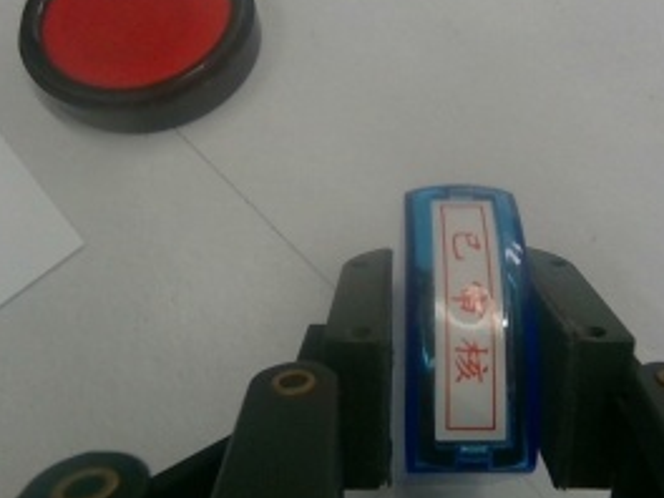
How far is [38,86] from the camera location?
0.181 m

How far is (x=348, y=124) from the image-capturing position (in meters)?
0.164

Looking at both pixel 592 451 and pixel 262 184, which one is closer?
pixel 592 451

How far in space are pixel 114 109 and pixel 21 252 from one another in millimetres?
46

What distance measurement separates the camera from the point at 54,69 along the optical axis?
0.167 m

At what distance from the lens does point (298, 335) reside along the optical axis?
14.0 cm

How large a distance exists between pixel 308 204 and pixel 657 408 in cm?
10.9

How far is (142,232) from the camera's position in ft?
0.514

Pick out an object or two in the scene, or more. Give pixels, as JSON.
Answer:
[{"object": "blue stamp", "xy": [469, 328]}]

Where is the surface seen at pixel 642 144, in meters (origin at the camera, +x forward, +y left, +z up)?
(0.150, -0.091, 0.031)

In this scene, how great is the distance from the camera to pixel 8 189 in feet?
0.547

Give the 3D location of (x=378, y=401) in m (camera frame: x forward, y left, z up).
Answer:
(0.074, -0.007, -0.021)

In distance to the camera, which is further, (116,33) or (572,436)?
(116,33)

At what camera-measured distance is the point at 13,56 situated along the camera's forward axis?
18.7 cm

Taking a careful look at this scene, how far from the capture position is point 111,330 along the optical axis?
14.6cm

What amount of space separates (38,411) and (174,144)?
0.079 m

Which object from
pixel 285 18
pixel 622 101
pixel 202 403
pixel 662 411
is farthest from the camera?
pixel 285 18
